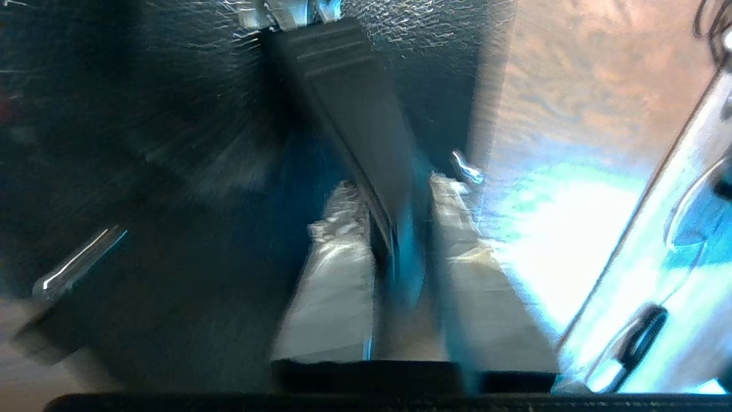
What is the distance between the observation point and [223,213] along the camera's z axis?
26.8 centimetres

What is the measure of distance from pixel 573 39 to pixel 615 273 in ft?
1.897

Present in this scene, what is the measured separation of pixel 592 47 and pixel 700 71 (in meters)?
0.284

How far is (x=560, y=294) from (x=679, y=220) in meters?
0.374

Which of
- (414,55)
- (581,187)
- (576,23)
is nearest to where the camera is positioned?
(414,55)

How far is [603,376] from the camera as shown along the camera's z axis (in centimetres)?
104.4

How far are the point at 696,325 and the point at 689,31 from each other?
50.85 inches

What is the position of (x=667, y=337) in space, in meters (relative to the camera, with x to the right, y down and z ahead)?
(1.001, 0.435, 1.228)

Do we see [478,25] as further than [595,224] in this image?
No

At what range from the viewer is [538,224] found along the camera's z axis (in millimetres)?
557

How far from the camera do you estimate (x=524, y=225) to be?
53.9 centimetres

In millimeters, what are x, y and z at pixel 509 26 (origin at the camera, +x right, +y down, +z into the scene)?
(145, -185, 376)

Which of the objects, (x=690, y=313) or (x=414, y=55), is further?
(x=690, y=313)

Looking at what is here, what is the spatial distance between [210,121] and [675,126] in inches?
28.51

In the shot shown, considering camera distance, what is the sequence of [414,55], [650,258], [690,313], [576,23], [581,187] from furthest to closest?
[690,313] → [650,258] → [581,187] → [576,23] → [414,55]

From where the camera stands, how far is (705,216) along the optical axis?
2.887 ft

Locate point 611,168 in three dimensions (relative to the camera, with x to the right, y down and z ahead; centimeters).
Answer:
(38.5, -6.1, 58.2)

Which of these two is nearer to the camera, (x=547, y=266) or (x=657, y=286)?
(x=547, y=266)

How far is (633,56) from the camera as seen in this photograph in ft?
1.611

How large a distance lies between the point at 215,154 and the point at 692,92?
28.81 inches

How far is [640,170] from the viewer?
630 mm

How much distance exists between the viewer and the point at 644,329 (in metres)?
1.012

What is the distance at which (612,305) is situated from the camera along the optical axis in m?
0.873
